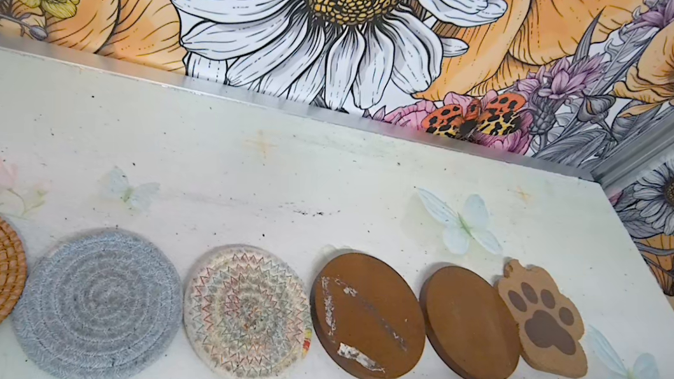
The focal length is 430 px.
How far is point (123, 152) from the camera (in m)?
0.38
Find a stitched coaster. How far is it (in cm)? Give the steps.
Location: (96, 315)
Edges: (54, 250), (144, 367)
Apparent span = √((144 - 54)² + (367 - 250)²) = 148 px
Real span ≈ 10.1 cm
Distance = focal length · real span / apparent span = 430 · 10.1 / 148 = 29.3 cm
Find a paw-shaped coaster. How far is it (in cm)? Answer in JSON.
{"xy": [546, 312], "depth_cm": 47.0}
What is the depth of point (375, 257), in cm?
42.4
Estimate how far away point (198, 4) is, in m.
0.42
